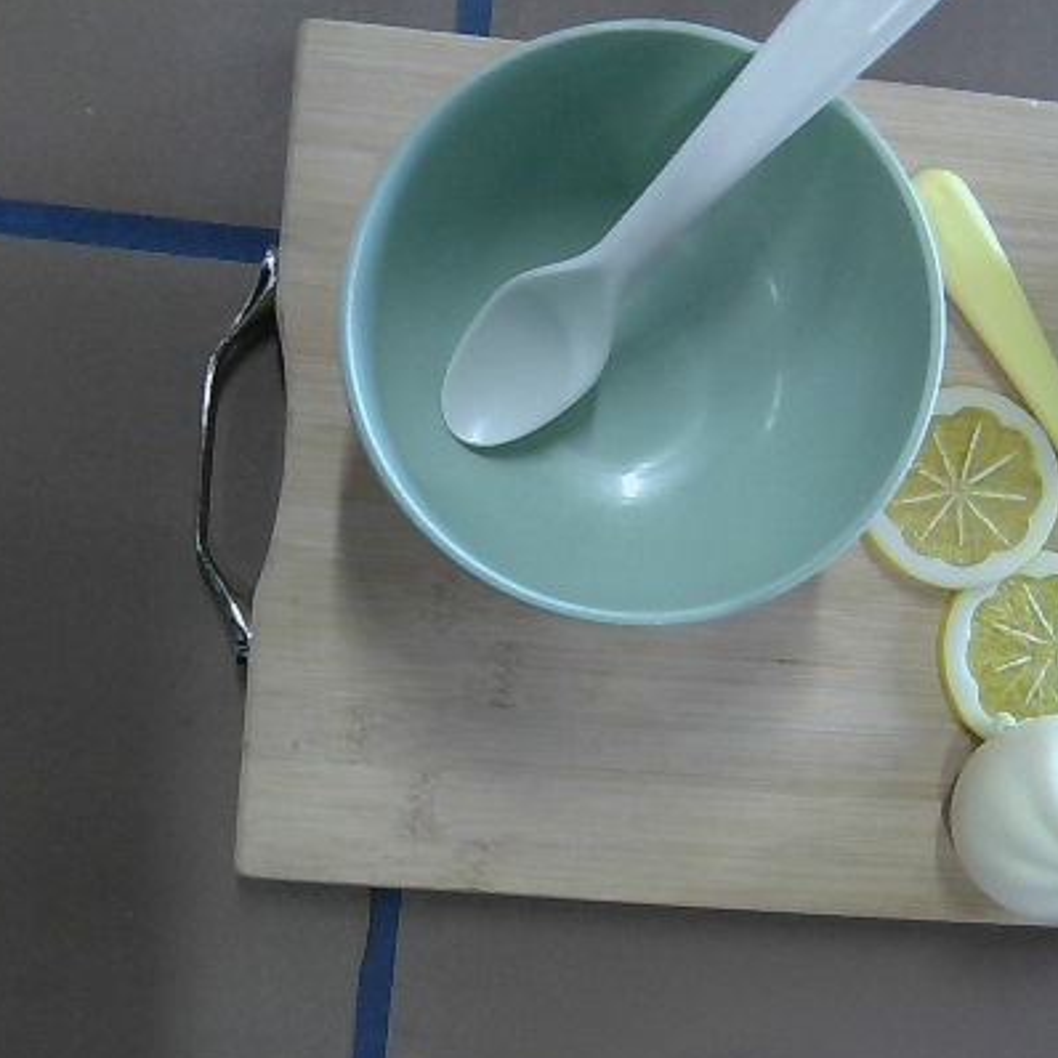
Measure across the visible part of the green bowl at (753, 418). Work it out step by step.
Actual size ~ 13.7 cm
Edge pixels: (388, 162), (892, 489)
Apparent size = sqrt((892 - 388)**2 + (489 - 162)**2) = 601 px
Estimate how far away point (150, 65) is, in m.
0.346
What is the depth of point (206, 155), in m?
0.347
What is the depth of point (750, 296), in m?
0.324
